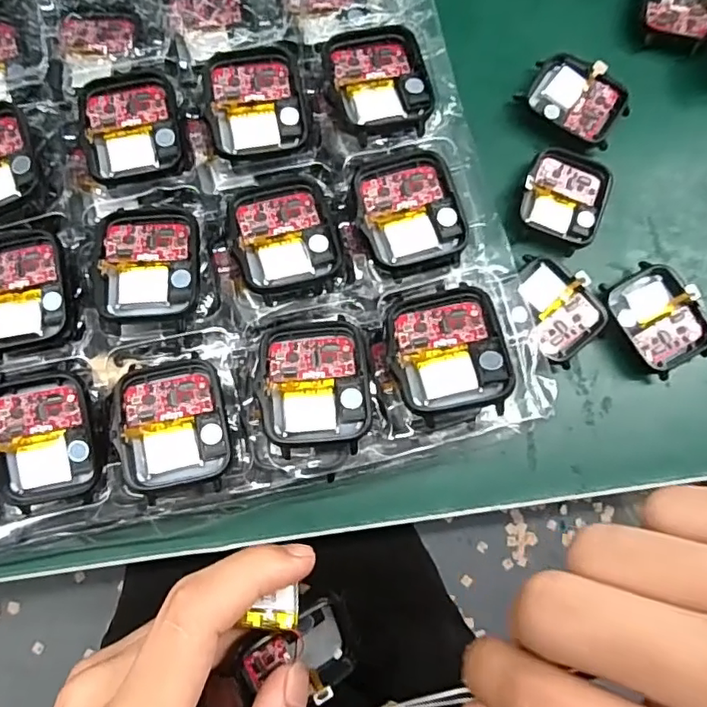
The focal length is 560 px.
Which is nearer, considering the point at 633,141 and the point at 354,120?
the point at 354,120

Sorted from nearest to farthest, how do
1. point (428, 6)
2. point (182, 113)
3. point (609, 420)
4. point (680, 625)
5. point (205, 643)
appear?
point (680, 625) → point (205, 643) → point (182, 113) → point (428, 6) → point (609, 420)

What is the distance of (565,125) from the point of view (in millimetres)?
288

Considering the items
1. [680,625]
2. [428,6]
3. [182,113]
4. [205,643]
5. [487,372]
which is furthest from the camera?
[428,6]

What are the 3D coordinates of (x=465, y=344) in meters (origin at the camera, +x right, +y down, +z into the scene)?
(0.037, -0.003, 0.203)

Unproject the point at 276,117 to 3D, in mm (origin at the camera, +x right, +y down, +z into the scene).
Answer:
(-32, -92, 218)

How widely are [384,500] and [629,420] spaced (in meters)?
0.12

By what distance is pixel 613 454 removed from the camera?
10.59 inches

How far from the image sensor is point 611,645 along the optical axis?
0.13 m

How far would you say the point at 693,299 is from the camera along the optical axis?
0.27 meters

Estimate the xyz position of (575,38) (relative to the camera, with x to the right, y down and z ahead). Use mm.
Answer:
(107, -158, 304)

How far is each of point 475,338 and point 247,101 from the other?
4.96 inches

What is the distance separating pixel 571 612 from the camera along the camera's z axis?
0.460 ft

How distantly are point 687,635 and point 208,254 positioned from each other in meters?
0.18

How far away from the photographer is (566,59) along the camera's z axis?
29.1 cm

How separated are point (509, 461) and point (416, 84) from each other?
0.530ft

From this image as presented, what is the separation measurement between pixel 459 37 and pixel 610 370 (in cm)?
18.1

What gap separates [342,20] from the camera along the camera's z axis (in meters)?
0.24

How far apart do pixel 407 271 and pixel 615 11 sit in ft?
0.66

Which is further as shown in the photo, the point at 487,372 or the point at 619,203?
the point at 619,203

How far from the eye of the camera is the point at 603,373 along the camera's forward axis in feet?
0.90

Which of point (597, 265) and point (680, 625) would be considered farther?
point (597, 265)

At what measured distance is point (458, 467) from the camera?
25.7 cm
